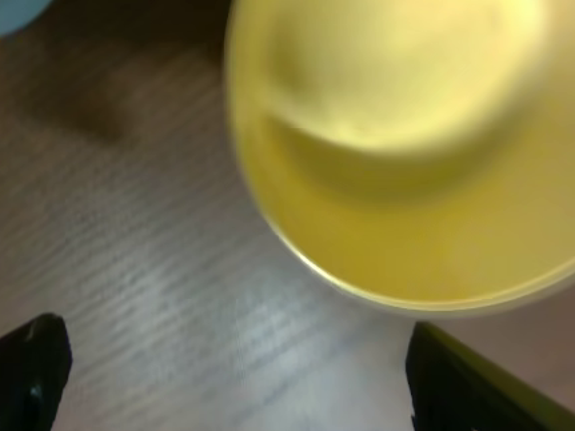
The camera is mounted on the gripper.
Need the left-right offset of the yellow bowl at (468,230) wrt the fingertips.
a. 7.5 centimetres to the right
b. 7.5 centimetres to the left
a. 7.5 centimetres to the right
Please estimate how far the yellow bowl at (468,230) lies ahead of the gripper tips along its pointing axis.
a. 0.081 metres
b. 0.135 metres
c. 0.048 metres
c. 0.048 metres
